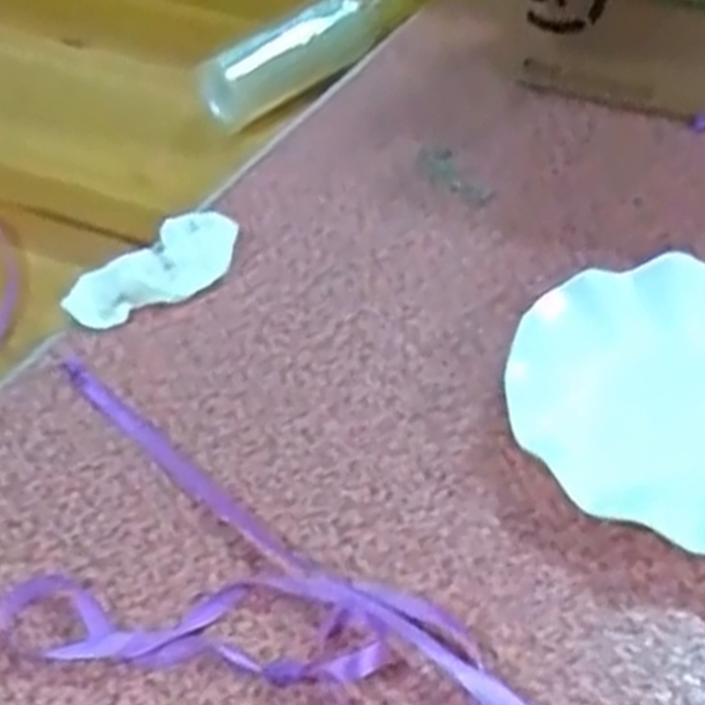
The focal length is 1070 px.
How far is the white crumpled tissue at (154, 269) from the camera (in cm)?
57.7
